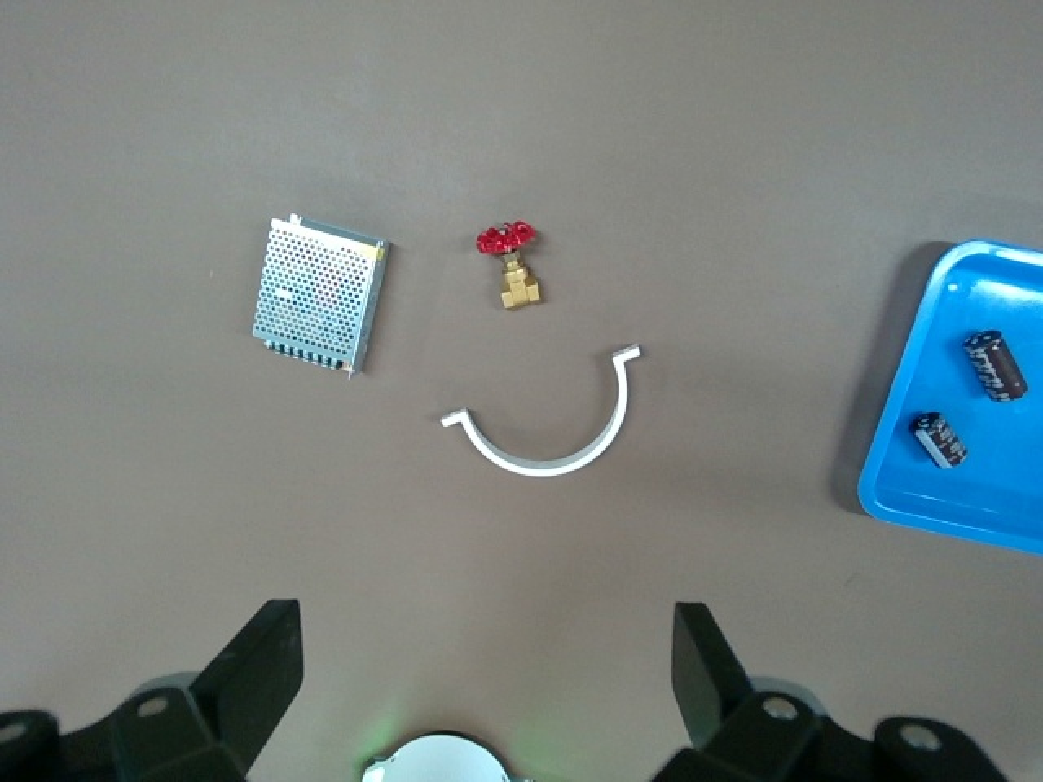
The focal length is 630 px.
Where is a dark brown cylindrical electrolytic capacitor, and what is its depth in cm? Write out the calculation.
Pixel: (990, 354)
Edge pixels: (978, 332), (1012, 399)
Size in pixels = √((1012 − 978)² + (399 − 332)²) = 75 px
Actual size ≈ 6.6 cm
Depth = focal length × actual size ÷ size in pixels = 630 × 6.6 ÷ 75 = 55.4 cm
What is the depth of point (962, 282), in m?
0.57
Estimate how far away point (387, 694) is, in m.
0.70
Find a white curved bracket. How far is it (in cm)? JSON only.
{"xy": [577, 460], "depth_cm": 60.7}
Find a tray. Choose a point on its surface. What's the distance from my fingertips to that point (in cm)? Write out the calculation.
Where the fingertips would meet: pixel (487, 636), depth ≈ 16.4 cm
Tray: pixel (986, 284), depth ≈ 56.7 cm
Forward = object depth − fingertip depth = 56.7 − 16.4 = 40.3 cm
Right of the fingertips ≈ 42.7 cm
Down from the fingertips ≈ -16.5 cm
Distance = √(forward² + right² + down²) = √(40.3² + 42.7² + (-16.5)²) = 61.0 cm
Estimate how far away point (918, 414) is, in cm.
59.6
